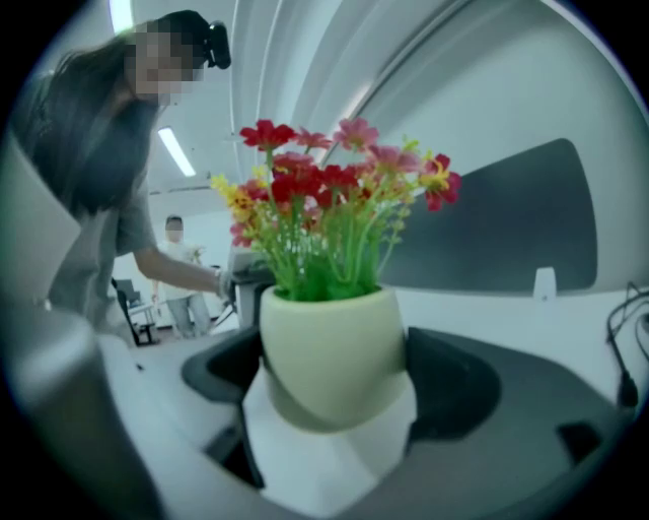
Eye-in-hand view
Is it the case that the spot at column 409, row 254 is closer to the camera than the spot at column 339, row 229?
no
The spot at column 465, row 280 — depth? Report lengths in mm.
Roughly 271 millimeters from the viewpoint.
checking depth order, the spot at column 326, row 285 or the spot at column 216, row 247 nearer the camera?
The spot at column 326, row 285, it seems.
So how far is the spot at column 339, row 229 from the spot at column 409, row 254? Report lengths in mm.
The distance is about 390 millimeters.
Roughly how far is the spot at column 395, row 361 from the spot at column 465, row 280 in the actual scene? Report lengths in mm.
It's about 349 millimeters.
